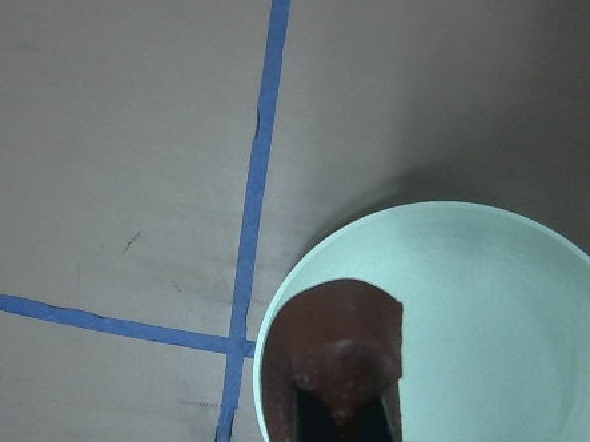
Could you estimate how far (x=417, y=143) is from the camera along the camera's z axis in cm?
32.6

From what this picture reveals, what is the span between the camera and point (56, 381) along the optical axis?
1.253 ft

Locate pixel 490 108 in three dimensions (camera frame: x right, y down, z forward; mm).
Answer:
(101, -58, 317)

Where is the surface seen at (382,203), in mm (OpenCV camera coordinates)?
(48, -10, 334)

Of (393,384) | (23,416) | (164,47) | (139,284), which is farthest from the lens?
(23,416)

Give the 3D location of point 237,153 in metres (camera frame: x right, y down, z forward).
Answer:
(-0.032, -0.037, 0.341)

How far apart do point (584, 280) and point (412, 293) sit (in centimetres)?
8.5

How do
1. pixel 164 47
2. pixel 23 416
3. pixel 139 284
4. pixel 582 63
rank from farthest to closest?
pixel 23 416 > pixel 139 284 > pixel 164 47 > pixel 582 63

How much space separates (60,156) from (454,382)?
0.257 m

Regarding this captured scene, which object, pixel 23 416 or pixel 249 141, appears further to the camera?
pixel 23 416

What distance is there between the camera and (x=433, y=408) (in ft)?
1.135

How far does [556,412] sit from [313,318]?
9.62 inches

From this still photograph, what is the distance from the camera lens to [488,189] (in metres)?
0.325

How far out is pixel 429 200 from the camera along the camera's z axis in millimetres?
330

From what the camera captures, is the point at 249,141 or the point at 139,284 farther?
the point at 139,284

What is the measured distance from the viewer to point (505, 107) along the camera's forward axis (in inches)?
12.45

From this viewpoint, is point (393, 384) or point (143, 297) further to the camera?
point (143, 297)

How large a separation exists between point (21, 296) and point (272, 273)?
0.156 m

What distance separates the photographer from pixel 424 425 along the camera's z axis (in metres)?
0.348

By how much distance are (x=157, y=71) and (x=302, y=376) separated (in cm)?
24.3

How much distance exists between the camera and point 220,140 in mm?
341

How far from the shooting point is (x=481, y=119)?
319mm

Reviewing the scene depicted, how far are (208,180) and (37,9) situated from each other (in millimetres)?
137
